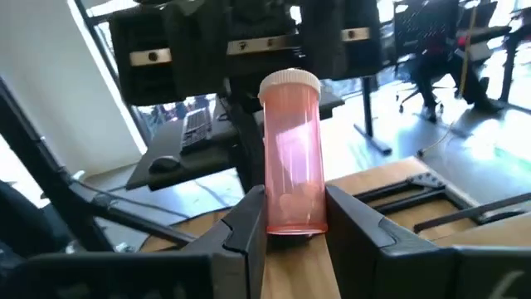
Operator: Let's figure out how wide the pink-orange medicine bottle at 292,158 is. No need to be exact. Reply in plain English.
Robot: Side to side, the width of the pink-orange medicine bottle at 292,158 is about 22mm.
Operator: How long is the pink-orange medicine bottle at 292,158 physically? No need to be exact. Reply in plain English.
Robot: Measured end to end, the pink-orange medicine bottle at 292,158 is approximately 63mm.
